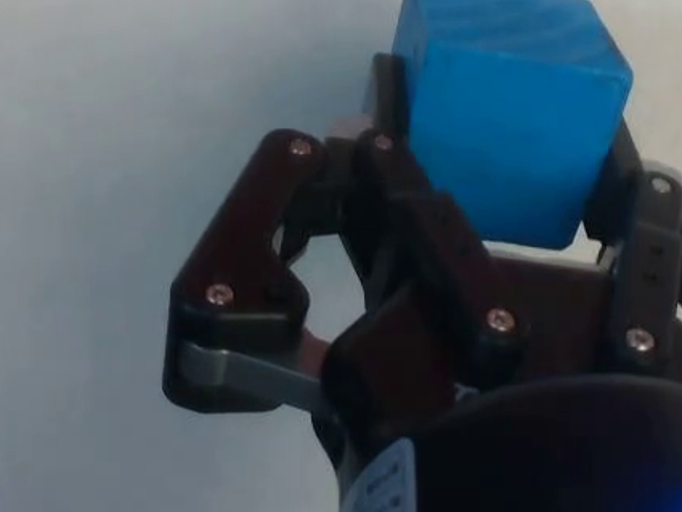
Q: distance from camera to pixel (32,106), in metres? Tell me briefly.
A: Close to 0.366 meters.
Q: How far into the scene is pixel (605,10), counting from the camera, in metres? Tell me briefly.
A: The depth is 0.340 meters.
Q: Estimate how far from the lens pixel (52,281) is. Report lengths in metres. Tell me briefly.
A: I'd estimate 0.402 meters.
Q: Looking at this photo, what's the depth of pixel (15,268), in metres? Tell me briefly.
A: I'd say 0.400 meters.
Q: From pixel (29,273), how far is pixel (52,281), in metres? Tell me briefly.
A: It's about 0.009 meters.
